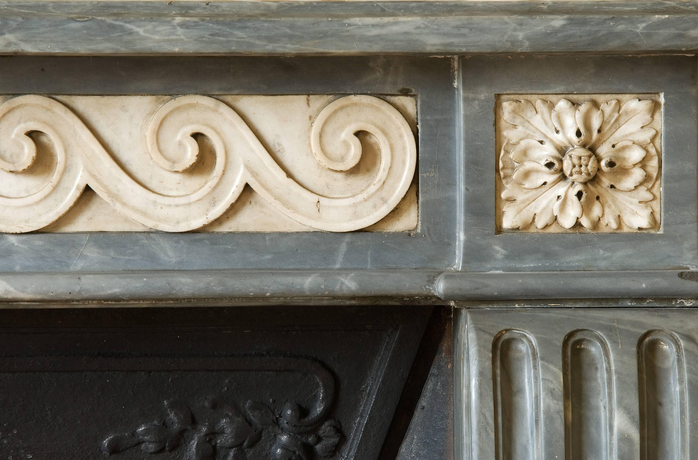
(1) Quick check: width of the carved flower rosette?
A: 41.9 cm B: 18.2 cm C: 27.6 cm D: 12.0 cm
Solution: D
